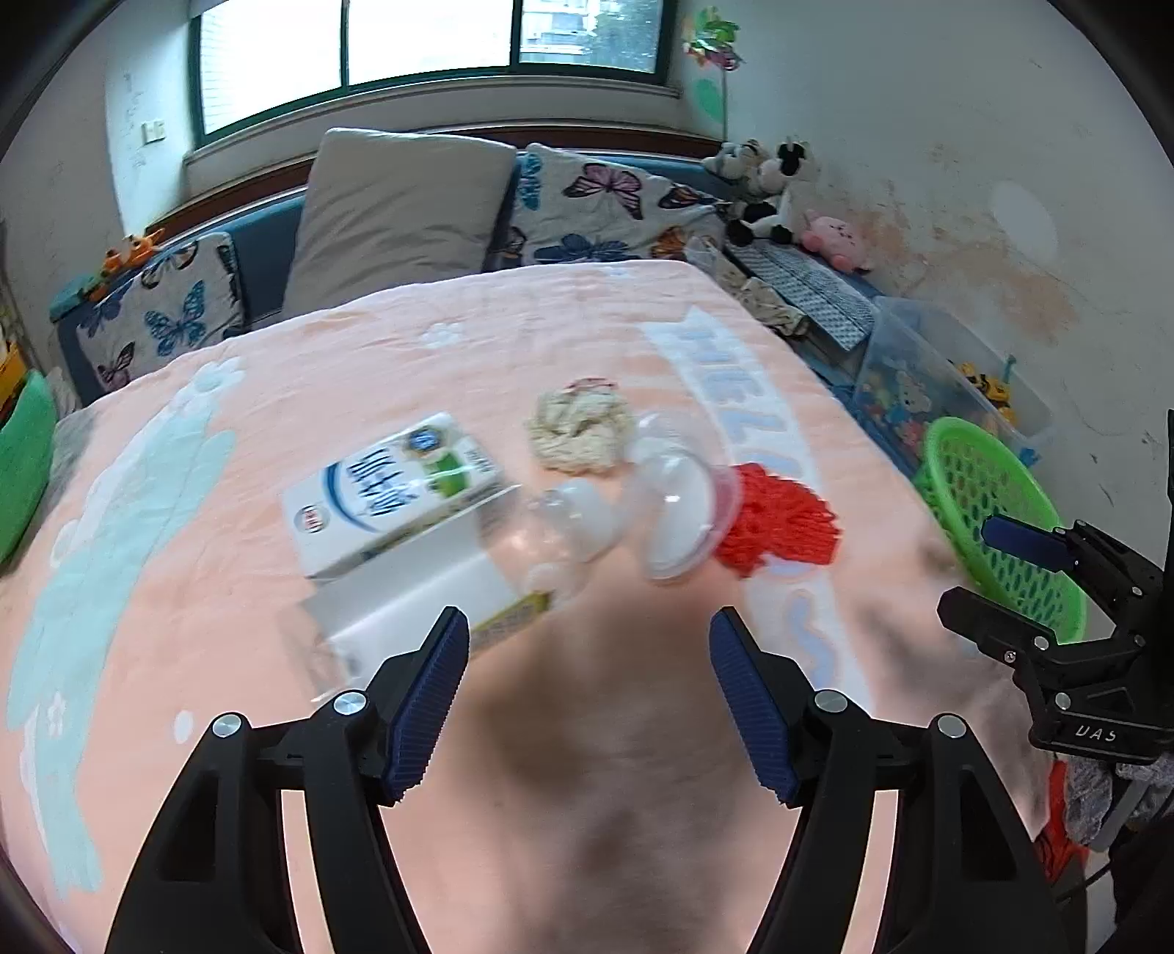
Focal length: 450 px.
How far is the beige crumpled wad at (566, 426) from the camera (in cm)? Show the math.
Real span ≈ 6.1 cm
Edge pixels: (529, 428), (632, 425)
Span in pixels = √((632 - 529)² + (428 - 425)²) = 103 px
Distance = focal length × real span / span in pixels = 450 × 6.1 / 103 = 26.7 cm
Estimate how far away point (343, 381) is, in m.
0.329
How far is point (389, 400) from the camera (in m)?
0.315
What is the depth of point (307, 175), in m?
0.898
